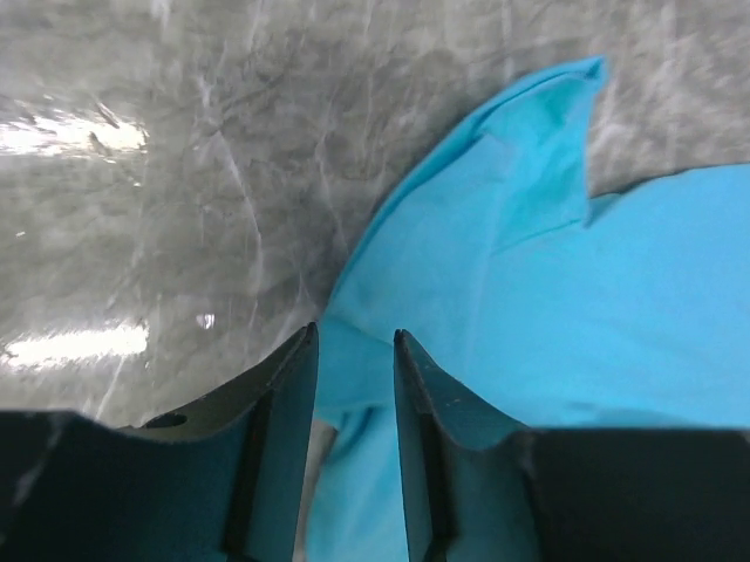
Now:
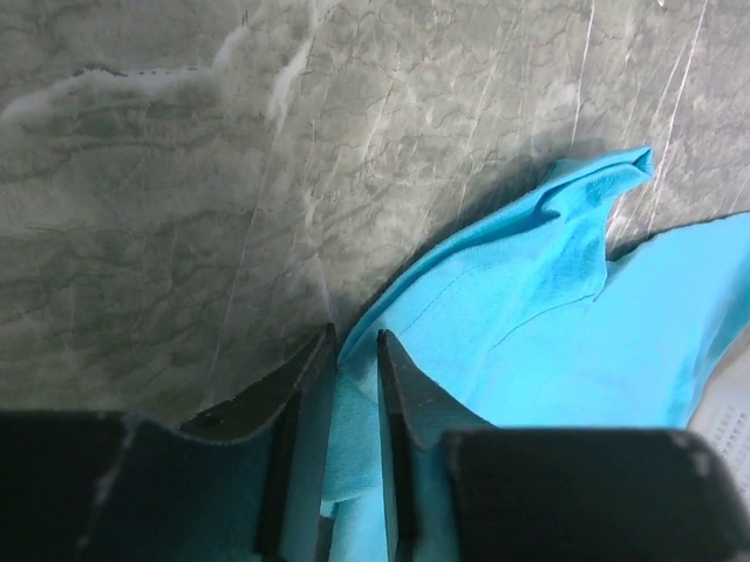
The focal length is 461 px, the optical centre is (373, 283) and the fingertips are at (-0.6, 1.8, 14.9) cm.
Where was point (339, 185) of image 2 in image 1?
[230, 72]
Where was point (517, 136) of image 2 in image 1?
[426, 31]
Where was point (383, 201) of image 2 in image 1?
[279, 89]
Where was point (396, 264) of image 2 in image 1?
[306, 149]
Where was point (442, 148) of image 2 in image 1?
[334, 41]
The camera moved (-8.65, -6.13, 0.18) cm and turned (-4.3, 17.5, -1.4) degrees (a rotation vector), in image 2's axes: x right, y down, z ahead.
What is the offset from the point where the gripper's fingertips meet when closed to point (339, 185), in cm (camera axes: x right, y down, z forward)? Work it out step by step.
Same point in image 1: (230, 72)
Lens distortion: small
Corrected for the turn = (230, 72) rotated by (4.3, -17.5, 1.4) degrees = (50, -17)
Shift in x = 50 - 339 = -289 px
Pixels from centre = 50 - 373 = -323 px
Depth = (focal length · move right - pixels from centre · move ahead) / shift = (461 · (-8.65) - (-323) · 0.18) / (-289) = (-3987.65 - (-58.14)) / (-289) = -3929.51 / (-289) = 13.6 cm
Right of the camera = (x - centre x) · depth / focal length = (339 - 373) · 13.6 / 461 = -1.0 cm
Down from the camera = (y - centre y) · depth / focal length = (185 - 283) · 13.6 / 461 = -2.9 cm
Offset = (right, down, depth) - fingertips = (-1.0, -2.9, 13.6) - (-0.6, 1.8, 14.9) = (-0.4, -4.7, -1.3) cm
Between the fingers? no
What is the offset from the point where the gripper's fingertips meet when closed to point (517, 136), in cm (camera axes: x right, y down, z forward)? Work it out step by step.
Same point in image 1: (426, 31)
Lens distortion: small
Corrected for the turn = (426, 31) rotated by (4.3, -17.5, 1.4) degrees = (290, -19)
Shift in x = 290 - 517 = -227 px
Pixels from centre = 290 - 373 = -83 px
Depth = (focal length · move right - pixels from centre · move ahead) / shift = (461 · (-8.65) - (-83) · 0.18) / (-227) = (-3987.65 - (-14.94)) / (-227) = -3972.71 / (-227) = 17.5 cm
Right of the camera = (x - centre x) · depth / focal length = (517 - 373) · 17.5 / 461 = 5.5 cm
Down from the camera = (y - centre y) · depth / focal length = (136 - 283) · 17.5 / 461 = -5.6 cm
Offset = (right, down, depth) - fingertips = (5.5, -5.6, 17.5) - (-0.6, 1.8, 14.9) = (6.1, -7.4, 2.6) cm
Between the fingers? no
